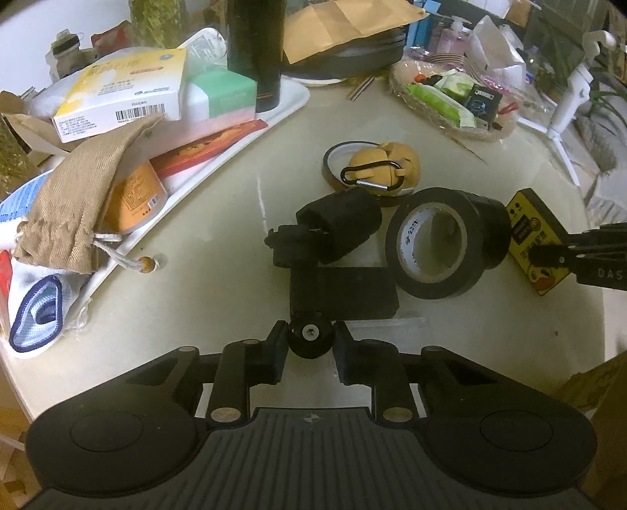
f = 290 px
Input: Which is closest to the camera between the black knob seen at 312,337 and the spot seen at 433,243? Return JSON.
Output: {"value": "black knob"}
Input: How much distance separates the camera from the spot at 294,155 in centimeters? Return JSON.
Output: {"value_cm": 27.5}
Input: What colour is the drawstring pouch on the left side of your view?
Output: Tan brown
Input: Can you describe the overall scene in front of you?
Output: I'm looking down at a cluttered, pale table with my black gripper at the bottom of the view. Black parts and tape lie in the middle, and a white tray on the left is piled with boxes, packets and a cloth pouch. More packets and household items crowd the back of the table.
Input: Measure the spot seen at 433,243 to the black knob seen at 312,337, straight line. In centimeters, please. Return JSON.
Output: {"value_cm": 12.2}
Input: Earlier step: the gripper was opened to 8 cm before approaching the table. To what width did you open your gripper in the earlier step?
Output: 8 cm
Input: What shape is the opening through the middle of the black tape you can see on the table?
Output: Round
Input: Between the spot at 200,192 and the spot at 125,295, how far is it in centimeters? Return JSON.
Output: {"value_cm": 10.9}
